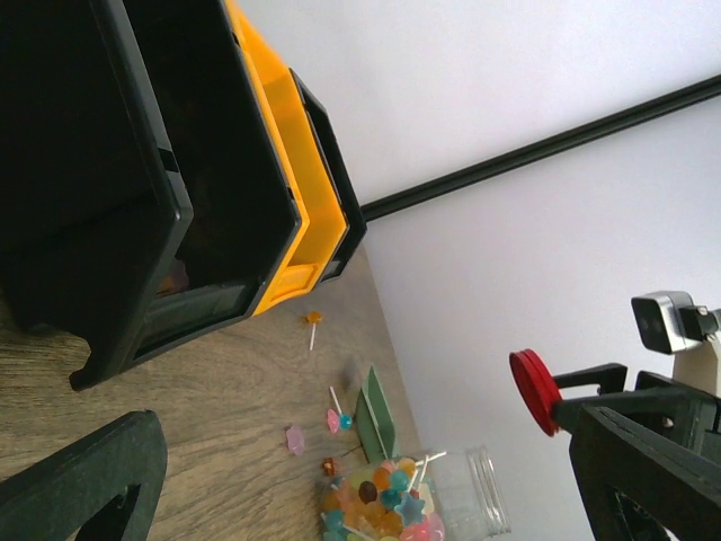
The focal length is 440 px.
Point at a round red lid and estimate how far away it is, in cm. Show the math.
Position in the image: (534, 380)
Edge pixels: (519, 351), (558, 429)
Apparent size = sqrt((558 - 519)**2 + (429 - 351)**2) = 87 px
True size ~ 5.7 cm
Distance = focal length * true size / apparent size = 440 * 5.7 / 87 = 28.8 cm
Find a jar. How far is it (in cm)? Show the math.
Position in the image: (414, 496)
Edge pixels: (321, 508), (498, 492)
Apparent size = sqrt((498 - 321)**2 + (508 - 492)**2) = 178 px
True size ~ 12.8 cm
Distance = focal length * true size / apparent size = 440 * 12.8 / 178 = 31.6 cm
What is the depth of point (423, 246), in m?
0.920
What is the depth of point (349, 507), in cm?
31.8
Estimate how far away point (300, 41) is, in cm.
49.9
